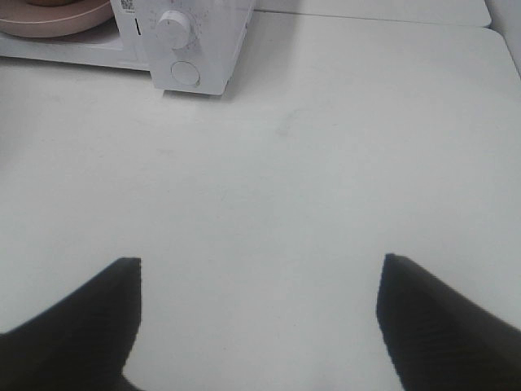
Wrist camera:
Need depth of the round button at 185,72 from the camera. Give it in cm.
50.2 cm
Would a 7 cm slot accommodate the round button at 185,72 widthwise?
Yes
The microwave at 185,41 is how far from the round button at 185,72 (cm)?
5.8 cm
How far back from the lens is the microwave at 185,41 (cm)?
44.9 cm
